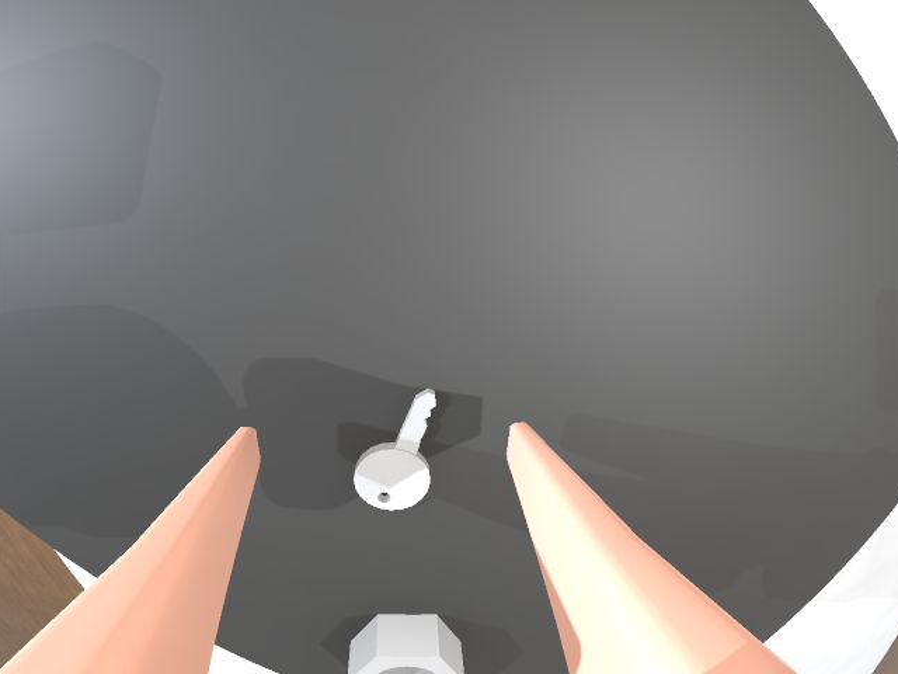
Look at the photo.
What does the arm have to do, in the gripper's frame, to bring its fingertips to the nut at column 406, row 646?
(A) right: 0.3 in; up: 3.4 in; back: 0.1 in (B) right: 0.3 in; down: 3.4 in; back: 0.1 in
(B)
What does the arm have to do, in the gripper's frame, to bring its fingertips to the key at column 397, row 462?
right: 0.2 in; down: 0.5 in; forward: 0.4 in
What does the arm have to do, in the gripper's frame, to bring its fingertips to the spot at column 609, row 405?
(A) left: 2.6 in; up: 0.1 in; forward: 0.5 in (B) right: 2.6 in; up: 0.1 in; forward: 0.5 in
(B)
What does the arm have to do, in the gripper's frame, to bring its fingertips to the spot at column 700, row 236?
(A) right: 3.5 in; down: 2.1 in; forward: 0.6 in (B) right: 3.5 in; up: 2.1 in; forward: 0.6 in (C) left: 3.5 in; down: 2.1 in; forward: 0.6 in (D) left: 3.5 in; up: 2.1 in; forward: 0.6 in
(B)
